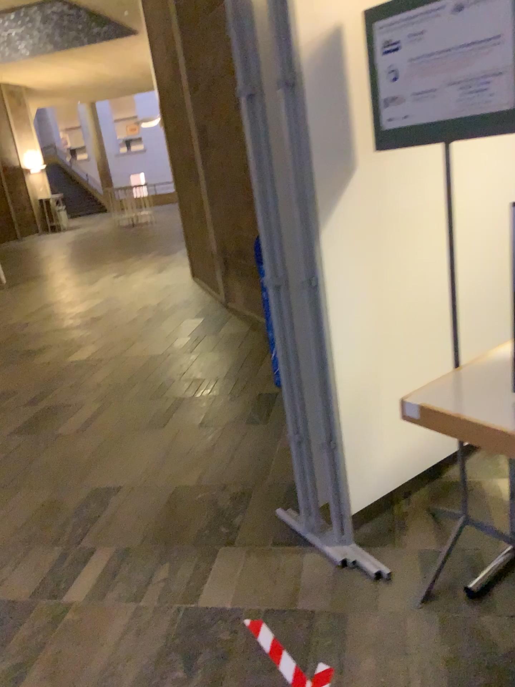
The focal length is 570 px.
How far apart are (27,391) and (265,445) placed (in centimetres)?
223

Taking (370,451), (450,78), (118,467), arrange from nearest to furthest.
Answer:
1. (450,78)
2. (370,451)
3. (118,467)

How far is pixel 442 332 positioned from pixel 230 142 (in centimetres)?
308

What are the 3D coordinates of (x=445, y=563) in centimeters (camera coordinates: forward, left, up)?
(197, -66, -79)

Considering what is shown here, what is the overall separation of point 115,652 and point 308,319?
1262 millimetres

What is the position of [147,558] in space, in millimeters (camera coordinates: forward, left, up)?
(2234, 428, -874)

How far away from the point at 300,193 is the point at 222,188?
334 cm

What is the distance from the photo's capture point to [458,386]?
162 centimetres

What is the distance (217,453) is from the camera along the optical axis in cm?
296

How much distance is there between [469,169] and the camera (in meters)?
2.21

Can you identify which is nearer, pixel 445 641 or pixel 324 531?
pixel 445 641

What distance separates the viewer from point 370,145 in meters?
1.83

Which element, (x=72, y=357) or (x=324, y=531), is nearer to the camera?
(x=324, y=531)

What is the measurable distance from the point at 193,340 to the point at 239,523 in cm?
249

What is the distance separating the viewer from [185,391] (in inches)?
150

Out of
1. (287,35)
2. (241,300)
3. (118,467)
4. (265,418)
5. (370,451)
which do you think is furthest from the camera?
(241,300)

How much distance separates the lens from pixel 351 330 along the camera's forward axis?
1936mm

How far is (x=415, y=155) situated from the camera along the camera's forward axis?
1978mm

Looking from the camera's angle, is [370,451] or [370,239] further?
[370,451]

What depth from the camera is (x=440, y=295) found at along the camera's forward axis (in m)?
2.17

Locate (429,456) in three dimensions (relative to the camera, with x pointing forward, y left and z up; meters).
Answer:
(2.31, -0.70, -0.49)

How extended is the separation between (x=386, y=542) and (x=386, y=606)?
0.32 m

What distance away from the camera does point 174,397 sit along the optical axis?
3762mm
